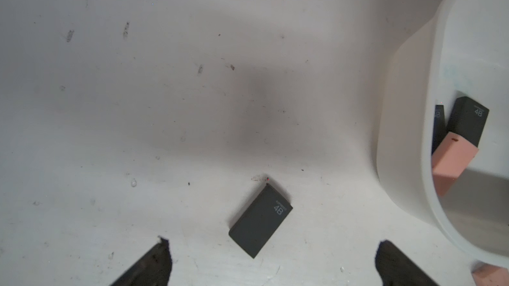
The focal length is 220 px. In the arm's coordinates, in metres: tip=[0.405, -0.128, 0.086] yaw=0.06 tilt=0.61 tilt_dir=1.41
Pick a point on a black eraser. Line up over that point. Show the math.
Black eraser: at (260, 221)
Where the gripper would land: (257, 214)
Gap right in the picture: about 0.003 m
Gap up in the picture: about -0.005 m
Picture right, in the arm's axes = (cos(yaw), sin(yaw)) = (cos(0.06), sin(0.06)) = (0.998, 0.060)
Picture up, in the arm's axes = (-sin(yaw), cos(yaw)) = (-0.060, 0.998)
Move = gap right * picture right + gap up * picture up = 0.003 * (0.998, 0.060) + (-0.005) * (-0.060, 0.998) = (0.003, -0.005) m
New position = tip + move = (0.405, -0.128) + (0.003, -0.005) = (0.408, -0.133) m
Distance to move = sqrt(0.003^2 + (-0.005)^2) = 0.006 m
Lined up already (within 0.02 m)? 0.006 < 0.02, so yes
